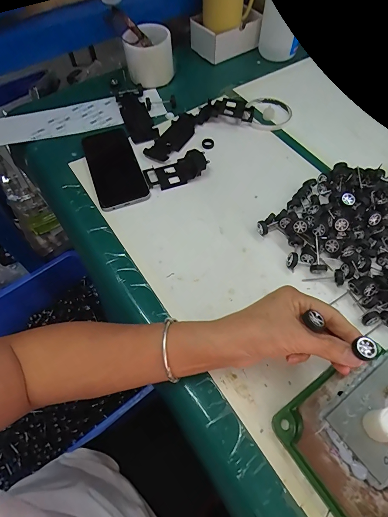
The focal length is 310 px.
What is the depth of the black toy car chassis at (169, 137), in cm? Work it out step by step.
Edges: (150, 159), (194, 116)
Actual span across the view ≈ 10.3 cm
Apparent span = √((194 - 150)² + (159 - 116)²) = 62 px
Depth = focal length × actual span / apparent span = 310 × 10.3 / 62 = 51.5 cm
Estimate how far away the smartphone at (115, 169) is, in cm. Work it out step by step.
Edges: (104, 131), (127, 205)
Actual span across the view ≈ 12.2 cm
Apparent span = √((127 - 104)² + (205 - 131)²) = 77 px
Depth = focal length × actual span / apparent span = 310 × 12.2 / 77 = 49.1 cm
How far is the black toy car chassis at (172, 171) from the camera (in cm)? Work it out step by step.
Edges: (148, 186), (208, 160)
Actual span across the view ≈ 10.0 cm
Apparent span = √((208 - 148)² + (186 - 160)²) = 65 px
Depth = focal length × actual span / apparent span = 310 × 10.0 / 65 = 47.7 cm
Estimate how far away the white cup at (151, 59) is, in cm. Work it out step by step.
Edges: (148, 23), (148, 88)
Actual span across the view ≈ 12.3 cm
Apparent span = 88 - 23 = 65 px
Depth = focal length × actual span / apparent span = 310 × 12.3 / 65 = 58.7 cm
